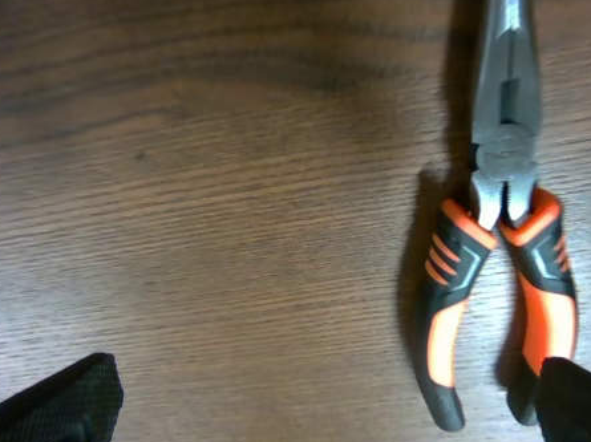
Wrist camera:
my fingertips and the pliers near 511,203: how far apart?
7.2cm.
